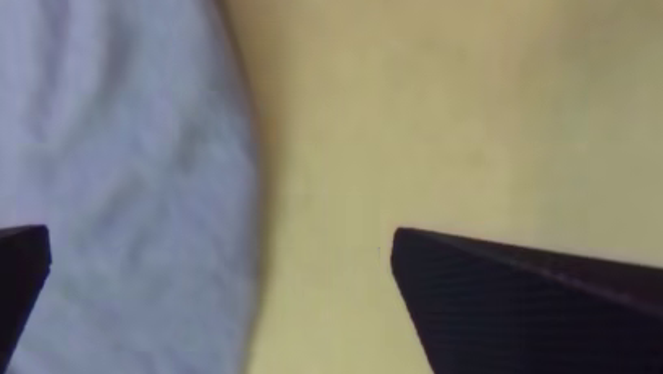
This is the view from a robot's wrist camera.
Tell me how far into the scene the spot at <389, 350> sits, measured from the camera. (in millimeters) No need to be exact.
197 mm
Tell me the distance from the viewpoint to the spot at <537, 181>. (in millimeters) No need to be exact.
179 mm
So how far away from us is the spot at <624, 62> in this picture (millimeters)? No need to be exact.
167 mm
